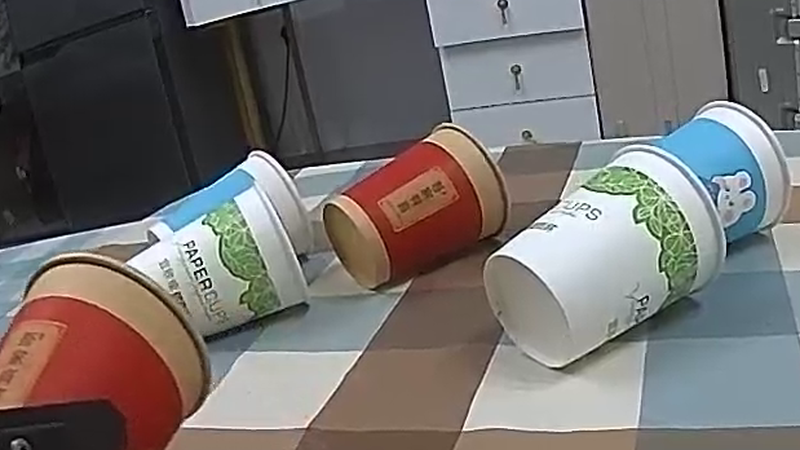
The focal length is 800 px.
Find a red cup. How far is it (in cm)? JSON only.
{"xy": [431, 204], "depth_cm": 41.7}
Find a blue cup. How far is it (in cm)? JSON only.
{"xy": [725, 145], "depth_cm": 37.1}
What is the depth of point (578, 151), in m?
0.617
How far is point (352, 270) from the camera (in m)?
0.439
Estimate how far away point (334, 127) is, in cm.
239.5
